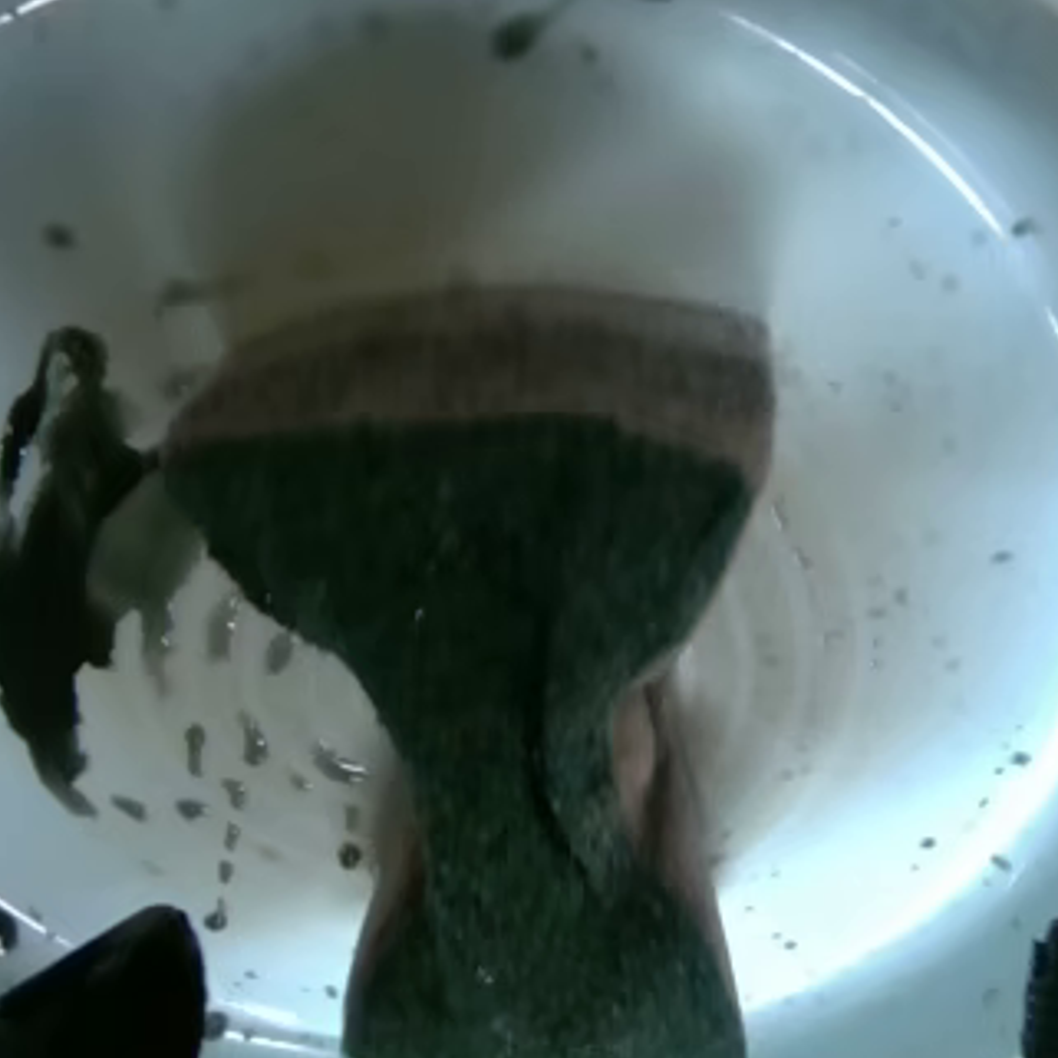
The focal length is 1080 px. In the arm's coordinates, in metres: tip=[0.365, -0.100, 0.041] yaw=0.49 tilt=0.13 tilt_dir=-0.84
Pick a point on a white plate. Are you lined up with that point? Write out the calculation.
White plate: pixel (997, 670)
Where the gripper would land: (604, 856)
Error right in the image ≈ 0.049 m
Error up in the image ≈ -0.001 m
Image right, in the arm's axes = (cos(yaw), sin(yaw)) = (cos(0.49), sin(0.49)) = (0.882, 0.471)
Image up, in the arm's axes = (-sin(yaw), cos(yaw)) = (-0.471, 0.882)
Move = error right × image right + error up × image up = 0.049 × (0.882, 0.471) + (-0.001) × (-0.471, 0.882) = (0.044, 0.022) m
Goal = tip + move = (0.365, -0.100) + (0.044, 0.022) = (0.409, -0.078) m
Distance to move = √(0.044² + 0.022²) = 0.049 m
Lined up (within 0.02 m)? 0.049 ≥ 0.02, so no
